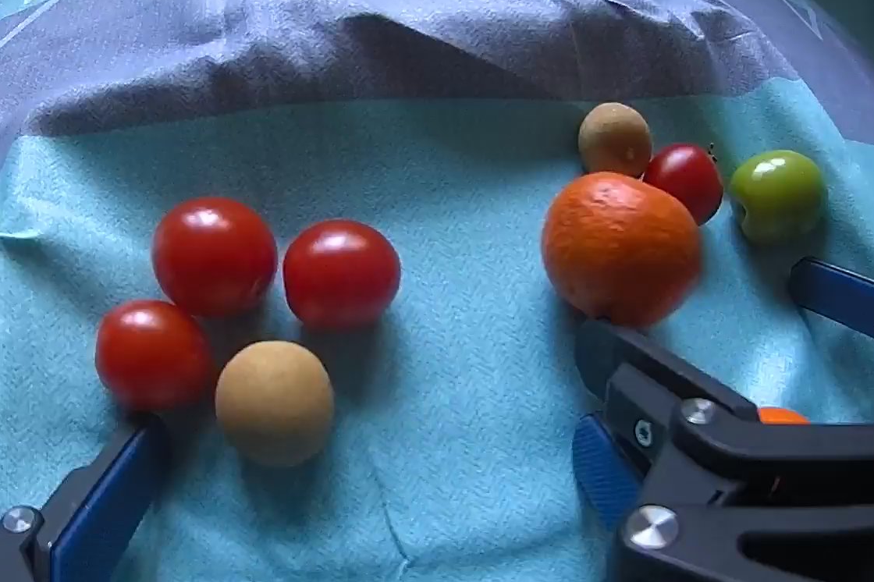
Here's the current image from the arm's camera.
Input: To drag the tan round fruit at 614,136 away from the tan ball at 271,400, should I pull it rightward in the picture?
Output: Yes.
Input: Slicing the image top to bottom at a point between the tan round fruit at 614,136 and the tan ball, would the tan ball be in the right or left half?
Output: Left.
